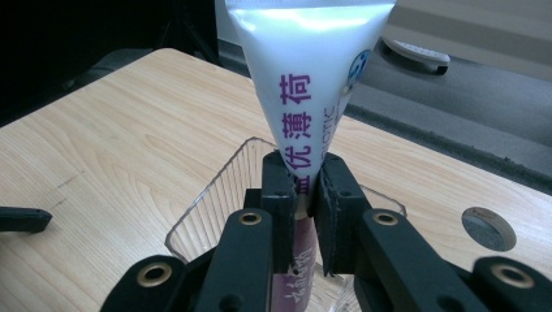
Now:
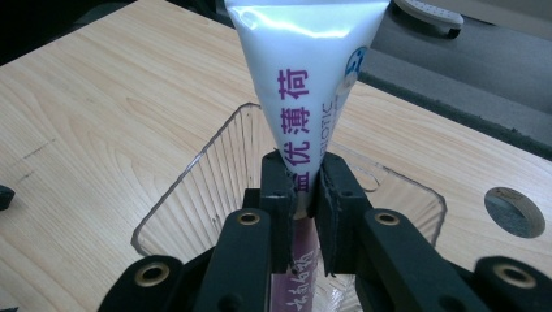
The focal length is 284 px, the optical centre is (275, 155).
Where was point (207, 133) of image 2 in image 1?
[216, 164]
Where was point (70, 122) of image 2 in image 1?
[97, 156]
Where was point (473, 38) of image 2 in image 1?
[460, 74]
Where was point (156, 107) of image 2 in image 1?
[171, 142]
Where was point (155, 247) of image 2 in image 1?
[181, 249]
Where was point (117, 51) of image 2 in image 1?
[137, 94]
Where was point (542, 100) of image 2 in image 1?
[530, 130]
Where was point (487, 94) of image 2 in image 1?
[478, 125]
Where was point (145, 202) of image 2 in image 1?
[162, 223]
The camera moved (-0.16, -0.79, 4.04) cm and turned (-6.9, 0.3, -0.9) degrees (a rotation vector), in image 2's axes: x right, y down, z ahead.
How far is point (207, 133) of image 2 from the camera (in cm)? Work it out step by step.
In image 1: (216, 164)
Lens distortion: small
With the camera's turn undone = (216, 164) rotated by (6.9, -0.3, 0.9) degrees = (214, 129)
Shift in x = 214 - 207 = 7 px, too small to triangulate
Depth by eye ~ 28.9 cm
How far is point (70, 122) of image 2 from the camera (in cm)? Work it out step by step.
In image 1: (97, 156)
Lens distortion: small
With the camera's turn undone = (97, 156) rotated by (6.9, -0.3, 0.9) degrees = (94, 119)
Shift in x = 94 - 70 = 24 px
Pixels from centre = 94 - 275 = -181 px
Depth = (focal length * move right - pixels from centre * move ahead) / shift = (284 * (-0.16) - (-181) * 4.04) / 24 = (-45.44 - (-731.24)) / 24 = 685.8 / 24 = 28.6 cm
